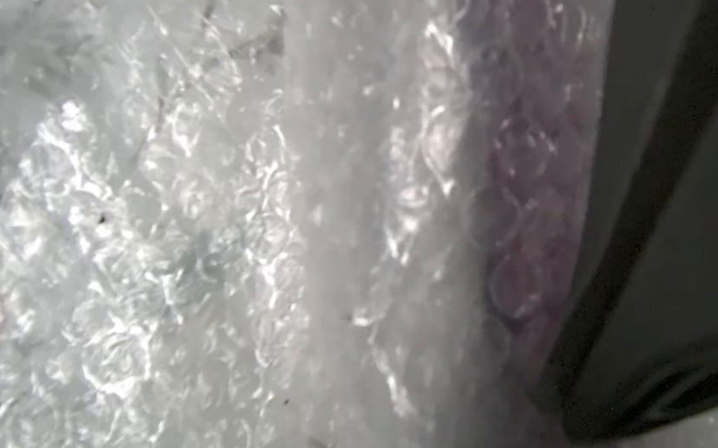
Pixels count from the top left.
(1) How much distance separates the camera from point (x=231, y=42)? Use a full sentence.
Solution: The camera sees point (x=231, y=42) at a depth of 14.5 cm.
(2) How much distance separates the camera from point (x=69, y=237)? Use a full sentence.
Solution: The camera sees point (x=69, y=237) at a depth of 14.3 cm.
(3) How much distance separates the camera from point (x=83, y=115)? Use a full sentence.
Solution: The camera sees point (x=83, y=115) at a depth of 14.4 cm.
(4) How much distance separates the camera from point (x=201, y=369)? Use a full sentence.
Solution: The camera sees point (x=201, y=369) at a depth of 14.5 cm.
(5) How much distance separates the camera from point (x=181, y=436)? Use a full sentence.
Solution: The camera sees point (x=181, y=436) at a depth of 14.5 cm.
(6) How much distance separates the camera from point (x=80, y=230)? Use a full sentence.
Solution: The camera sees point (x=80, y=230) at a depth of 14.4 cm.
